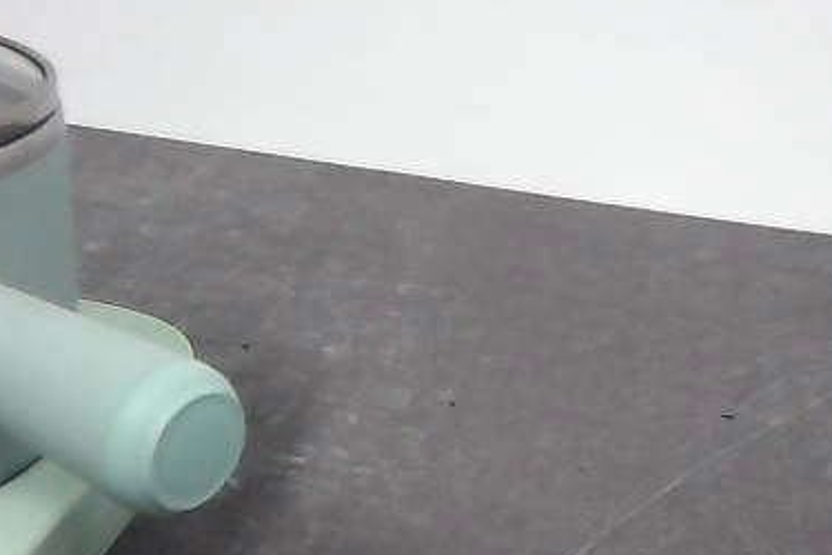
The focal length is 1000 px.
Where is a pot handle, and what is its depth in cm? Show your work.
Location: (145, 422)
Opposite edges: (24, 442), (86, 319)
Apparent size = sqrt((86 - 24)**2 + (442 - 319)**2) = 138 px
Real size ~ 2.8 cm
Distance from the camera = focal length * real size / apparent size = 1000 * 2.8 / 138 = 20.3 cm
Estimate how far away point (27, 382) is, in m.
0.199
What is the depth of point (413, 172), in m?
0.718
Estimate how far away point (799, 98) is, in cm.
66.7
